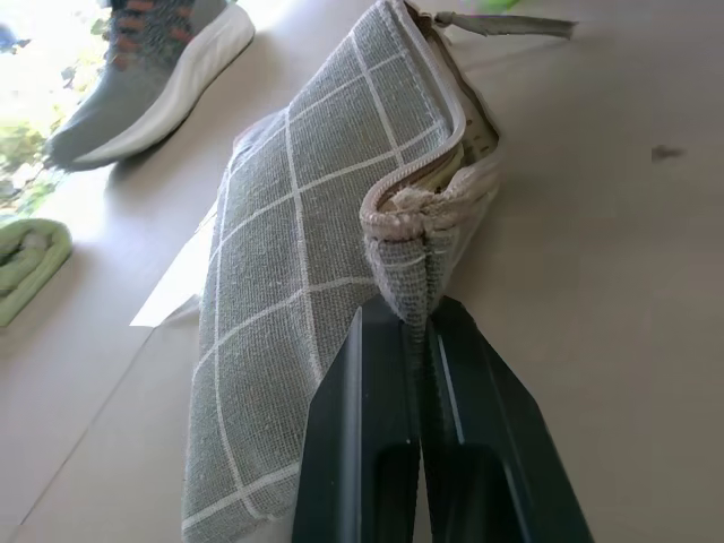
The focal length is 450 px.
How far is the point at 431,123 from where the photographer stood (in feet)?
0.405

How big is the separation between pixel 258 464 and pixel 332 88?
0.394 feet

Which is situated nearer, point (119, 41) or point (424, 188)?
point (424, 188)

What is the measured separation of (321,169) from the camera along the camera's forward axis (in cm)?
13.9

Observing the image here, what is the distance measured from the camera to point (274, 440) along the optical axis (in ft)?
0.362

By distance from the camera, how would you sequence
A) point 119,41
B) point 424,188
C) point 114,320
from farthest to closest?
1. point 119,41
2. point 114,320
3. point 424,188

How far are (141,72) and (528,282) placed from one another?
1.374 ft

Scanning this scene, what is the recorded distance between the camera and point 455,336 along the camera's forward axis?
2.86 inches

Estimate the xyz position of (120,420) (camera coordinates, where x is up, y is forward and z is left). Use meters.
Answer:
(-0.061, 0.196, 0.104)

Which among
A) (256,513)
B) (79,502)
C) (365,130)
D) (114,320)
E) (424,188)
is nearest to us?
(424,188)

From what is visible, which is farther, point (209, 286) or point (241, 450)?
point (209, 286)

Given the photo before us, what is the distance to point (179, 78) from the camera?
42.5 cm

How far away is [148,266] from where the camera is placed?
0.282m

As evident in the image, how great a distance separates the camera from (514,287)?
131 millimetres

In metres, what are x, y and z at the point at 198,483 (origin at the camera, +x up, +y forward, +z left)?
(-0.056, 0.123, 0.044)

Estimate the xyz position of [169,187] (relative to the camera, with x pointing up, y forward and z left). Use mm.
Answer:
(72, 352, 148)

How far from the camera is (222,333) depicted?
0.461 ft

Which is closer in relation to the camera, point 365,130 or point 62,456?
point 365,130

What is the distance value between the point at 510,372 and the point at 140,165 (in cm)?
44.4

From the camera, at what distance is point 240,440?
11.7 centimetres

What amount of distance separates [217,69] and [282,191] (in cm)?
39.9

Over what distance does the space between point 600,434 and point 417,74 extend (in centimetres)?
10.7
